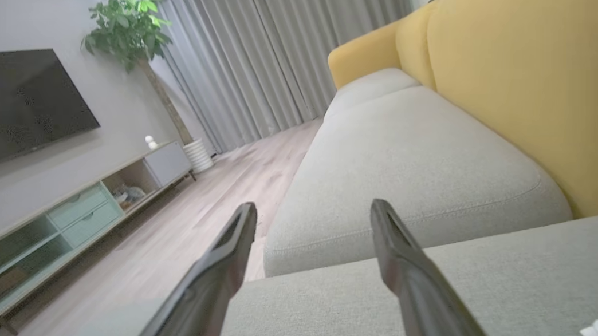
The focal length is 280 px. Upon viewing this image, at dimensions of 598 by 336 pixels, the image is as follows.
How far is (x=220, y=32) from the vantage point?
351.9cm

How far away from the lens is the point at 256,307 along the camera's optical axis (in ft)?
1.200

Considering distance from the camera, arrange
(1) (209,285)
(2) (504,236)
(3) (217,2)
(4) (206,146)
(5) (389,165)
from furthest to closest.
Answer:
(4) (206,146), (3) (217,2), (5) (389,165), (2) (504,236), (1) (209,285)

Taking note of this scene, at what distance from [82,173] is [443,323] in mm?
2904

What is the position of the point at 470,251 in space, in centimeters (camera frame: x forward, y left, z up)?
(31.5, -20.1, -9.8)

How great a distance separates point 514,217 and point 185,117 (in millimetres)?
3858

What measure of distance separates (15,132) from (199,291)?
2682mm

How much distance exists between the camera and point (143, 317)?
456 mm

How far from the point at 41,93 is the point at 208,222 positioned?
5.577 ft

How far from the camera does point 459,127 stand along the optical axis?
2.227 ft

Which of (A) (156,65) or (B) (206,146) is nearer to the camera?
(A) (156,65)

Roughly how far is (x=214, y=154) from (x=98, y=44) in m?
1.798

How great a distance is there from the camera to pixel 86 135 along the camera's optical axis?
2476mm

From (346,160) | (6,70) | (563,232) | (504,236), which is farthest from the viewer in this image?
(6,70)

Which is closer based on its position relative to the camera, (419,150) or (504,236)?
(504,236)

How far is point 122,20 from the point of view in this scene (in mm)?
2715

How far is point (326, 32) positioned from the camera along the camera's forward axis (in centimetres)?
331.1

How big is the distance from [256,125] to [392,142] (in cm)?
326.6

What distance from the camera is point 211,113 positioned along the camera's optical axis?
391.9 centimetres

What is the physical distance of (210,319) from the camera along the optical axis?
0.068m

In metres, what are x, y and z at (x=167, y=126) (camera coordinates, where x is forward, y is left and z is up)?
(3.407, 1.542, 0.487)

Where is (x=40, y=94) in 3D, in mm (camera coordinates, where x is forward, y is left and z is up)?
(2177, 1951, 555)

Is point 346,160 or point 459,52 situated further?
point 459,52
